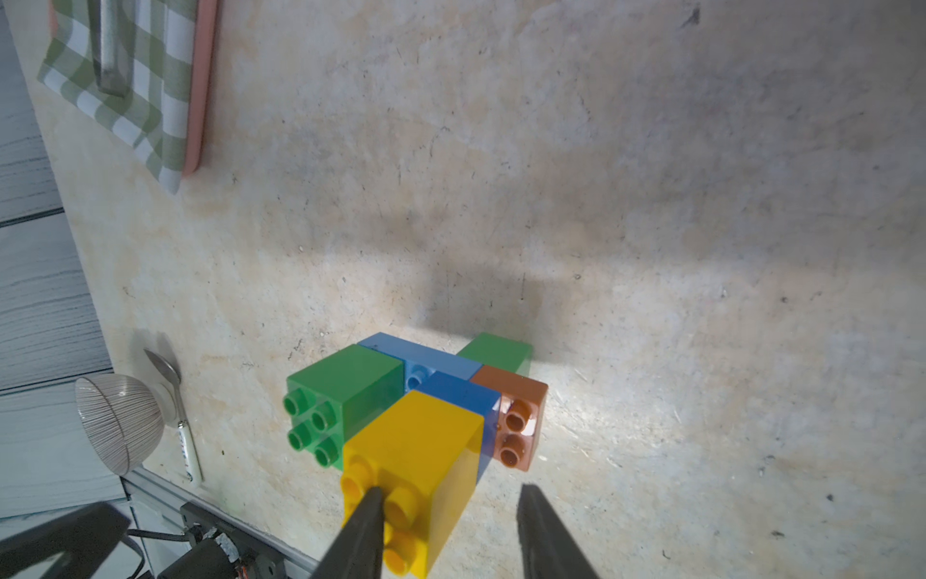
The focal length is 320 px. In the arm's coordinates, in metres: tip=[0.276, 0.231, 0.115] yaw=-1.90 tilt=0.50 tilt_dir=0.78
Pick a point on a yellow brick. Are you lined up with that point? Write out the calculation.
Yellow brick: pixel (413, 455)
Spot straight below the gripper: (459, 493)
Offset right in the image ≈ -0.010 m
Offset up in the image ≈ 0.014 m
Image right, in the arm's axes = (cos(yaw), sin(yaw)) = (cos(-1.90), sin(-1.90)) = (-0.323, -0.946)
Image up, in the arm's axes = (-sin(yaw), cos(yaw)) = (0.946, -0.323)
Move = offset right · image right + offset up · image up = -0.010 · (-0.323, -0.946) + 0.014 · (0.946, -0.323) = (0.016, 0.005) m
Target = tip + move = (0.276, 0.231) + (0.016, 0.005) = (0.292, 0.236) m
Length of the move = √(0.016² + 0.005²) = 0.017 m
Lined up (within 0.02 m)? 0.017 < 0.02, so yes
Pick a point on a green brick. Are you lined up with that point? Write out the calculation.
Green brick: pixel (499, 352)
Spot straight below the gripper: (459, 493)
Offset right in the image ≈ -0.018 m (as if seen from straight overhead; perspective puts the point's pixel right of the landing spot)
Offset up in the image ≈ 0.009 m
Image right, in the arm's axes = (cos(yaw), sin(yaw)) = (cos(-1.90), sin(-1.90)) = (-0.323, -0.946)
Image up, in the arm's axes = (-sin(yaw), cos(yaw)) = (0.946, -0.323)
Move = offset right · image right + offset up · image up = -0.018 · (-0.323, -0.946) + 0.009 · (0.946, -0.323) = (0.014, 0.014) m
Target = tip + move = (0.276, 0.231) + (0.014, 0.014) = (0.290, 0.245) m
Length of the move = √(0.014² + 0.014²) = 0.01980 m
Lined up (within 0.02 m)? 0.01980 < 0.02, so yes
